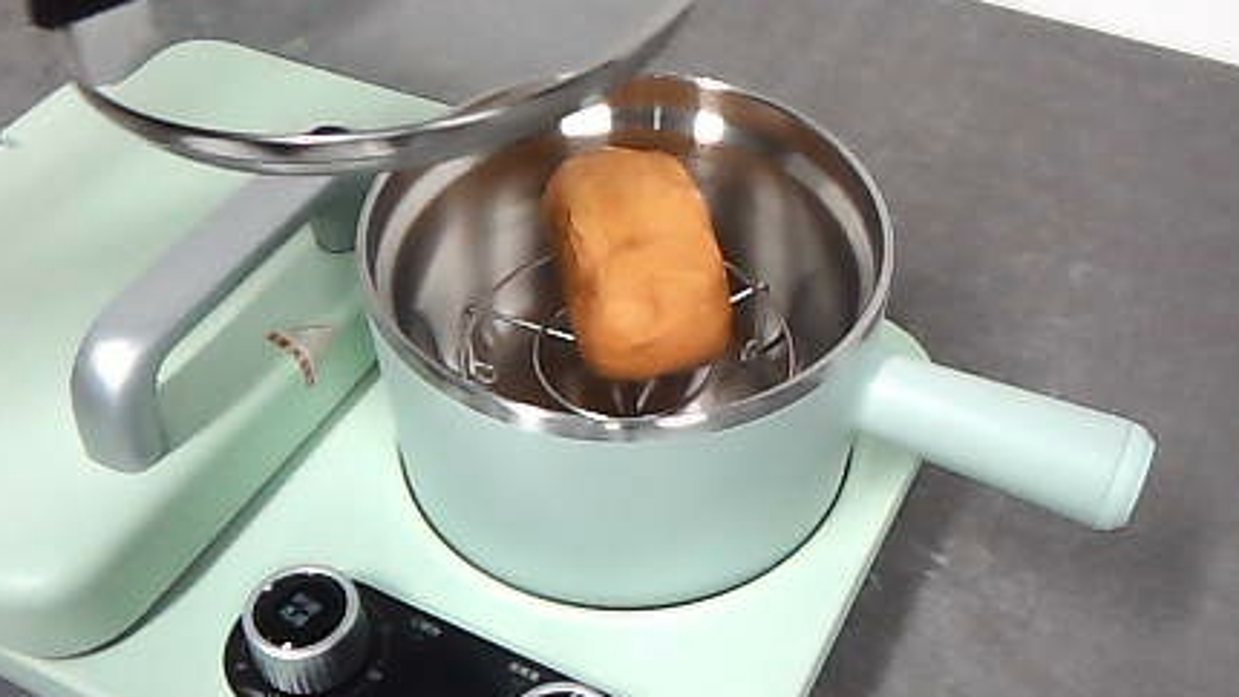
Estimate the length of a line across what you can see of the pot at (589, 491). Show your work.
Actual size ≈ 15.3 cm
Edge pixels: (709, 81), (790, 552)
Size in the image = sqrt((790 - 709)^2 + (552 - 81)^2) = 478 px
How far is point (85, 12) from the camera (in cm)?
29.4
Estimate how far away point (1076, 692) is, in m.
0.442
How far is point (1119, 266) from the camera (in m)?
0.582
